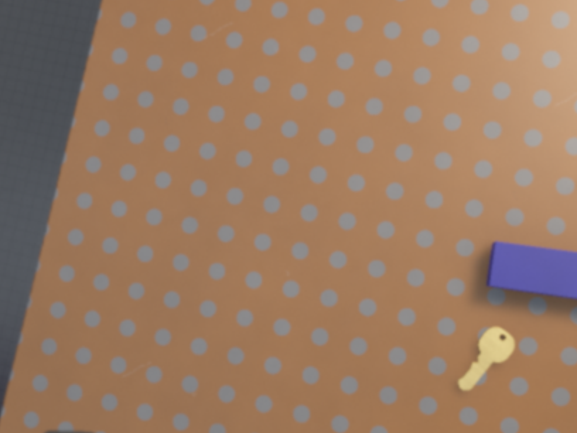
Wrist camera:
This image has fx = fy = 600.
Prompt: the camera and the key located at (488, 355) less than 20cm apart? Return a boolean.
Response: False

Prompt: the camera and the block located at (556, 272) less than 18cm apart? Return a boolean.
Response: False

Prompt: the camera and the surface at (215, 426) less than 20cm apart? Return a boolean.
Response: False

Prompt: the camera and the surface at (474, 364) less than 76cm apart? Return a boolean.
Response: True

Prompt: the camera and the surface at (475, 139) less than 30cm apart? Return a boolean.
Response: False

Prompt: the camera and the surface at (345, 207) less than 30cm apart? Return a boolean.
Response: False

